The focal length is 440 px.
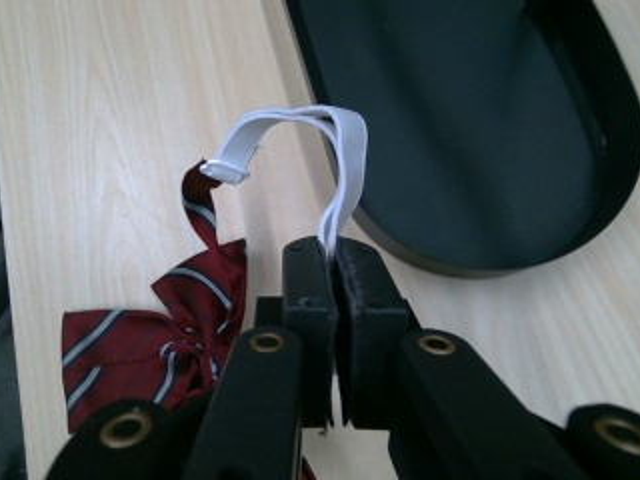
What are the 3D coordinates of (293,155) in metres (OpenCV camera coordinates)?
(-0.016, -0.051, 0.258)

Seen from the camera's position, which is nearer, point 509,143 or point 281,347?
point 281,347

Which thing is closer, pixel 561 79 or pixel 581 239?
pixel 581 239

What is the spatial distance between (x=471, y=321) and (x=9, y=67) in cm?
33.1

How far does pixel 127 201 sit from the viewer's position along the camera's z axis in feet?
0.823

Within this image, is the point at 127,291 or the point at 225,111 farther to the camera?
the point at 225,111

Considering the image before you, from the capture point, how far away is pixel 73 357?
0.725 feet

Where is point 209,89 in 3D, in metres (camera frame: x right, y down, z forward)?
(-0.070, -0.095, 0.269)

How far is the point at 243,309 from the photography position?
22.6 cm

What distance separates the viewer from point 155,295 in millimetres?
237

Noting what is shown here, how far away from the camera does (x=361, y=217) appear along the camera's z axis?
24.2 cm

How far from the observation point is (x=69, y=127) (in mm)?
263

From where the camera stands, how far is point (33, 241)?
244mm

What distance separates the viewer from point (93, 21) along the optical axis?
28.2 cm

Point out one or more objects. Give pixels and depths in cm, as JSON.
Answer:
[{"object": "tray", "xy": [421, 249], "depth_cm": 24.2}, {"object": "strap", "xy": [353, 149], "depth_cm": 10.7}, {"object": "bow", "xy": [151, 331], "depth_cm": 22.5}]

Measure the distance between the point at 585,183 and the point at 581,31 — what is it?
0.280ft

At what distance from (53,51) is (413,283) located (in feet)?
0.907
